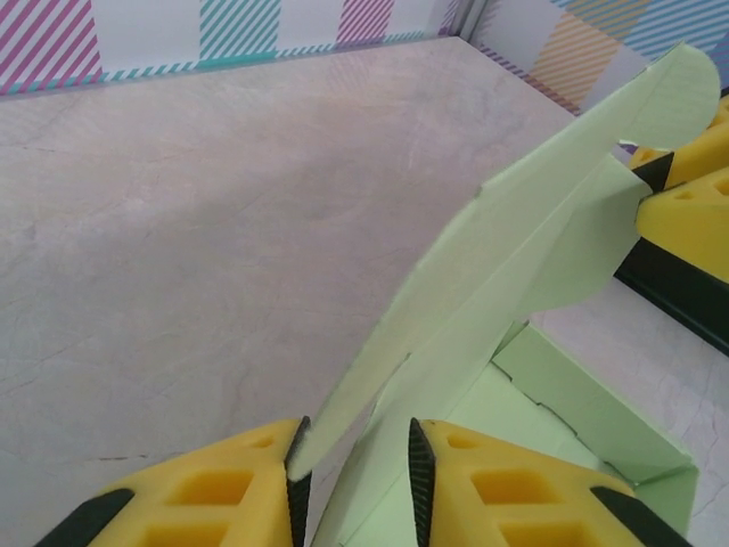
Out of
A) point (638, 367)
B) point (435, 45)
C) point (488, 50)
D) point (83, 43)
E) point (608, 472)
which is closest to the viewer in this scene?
point (608, 472)

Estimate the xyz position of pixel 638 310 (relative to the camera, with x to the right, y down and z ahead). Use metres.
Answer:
(0.216, 0.027, 0.342)

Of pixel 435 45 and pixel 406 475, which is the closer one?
pixel 406 475

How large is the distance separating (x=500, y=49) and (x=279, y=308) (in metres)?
0.596

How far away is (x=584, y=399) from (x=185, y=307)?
0.708 feet

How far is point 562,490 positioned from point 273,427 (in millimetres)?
50

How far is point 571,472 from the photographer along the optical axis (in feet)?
0.222

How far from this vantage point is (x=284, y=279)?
26.6 centimetres

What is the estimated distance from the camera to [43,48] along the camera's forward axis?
32.1cm

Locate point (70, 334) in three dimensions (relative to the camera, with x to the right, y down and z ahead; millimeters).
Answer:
(-137, 28, 210)

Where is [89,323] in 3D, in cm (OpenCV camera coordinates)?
(-13.1, 2.3, 21.6)

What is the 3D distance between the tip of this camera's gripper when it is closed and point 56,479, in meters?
0.150

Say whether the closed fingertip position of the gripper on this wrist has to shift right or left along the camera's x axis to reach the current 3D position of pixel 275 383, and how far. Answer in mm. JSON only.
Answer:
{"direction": "left", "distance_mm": 42}

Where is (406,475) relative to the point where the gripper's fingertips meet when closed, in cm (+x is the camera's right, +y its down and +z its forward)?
(2.1, 5.8, 11.4)

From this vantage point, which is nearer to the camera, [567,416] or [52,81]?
[567,416]

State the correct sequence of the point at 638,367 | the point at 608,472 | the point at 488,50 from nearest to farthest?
the point at 608,472
the point at 638,367
the point at 488,50

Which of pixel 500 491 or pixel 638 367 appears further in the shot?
pixel 638 367

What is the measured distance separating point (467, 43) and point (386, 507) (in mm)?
608

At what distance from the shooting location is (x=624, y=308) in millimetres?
338

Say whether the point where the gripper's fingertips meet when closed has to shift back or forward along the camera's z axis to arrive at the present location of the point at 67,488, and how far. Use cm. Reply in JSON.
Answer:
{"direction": "forward", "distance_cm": 7.9}

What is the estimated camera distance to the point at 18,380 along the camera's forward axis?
7.53 inches

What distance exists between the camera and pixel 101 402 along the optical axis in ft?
0.639

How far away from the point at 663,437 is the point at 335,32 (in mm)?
493

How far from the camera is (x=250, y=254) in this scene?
271 millimetres

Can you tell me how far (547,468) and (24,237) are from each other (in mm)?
271

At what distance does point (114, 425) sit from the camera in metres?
0.191

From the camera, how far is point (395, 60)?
1.673 feet
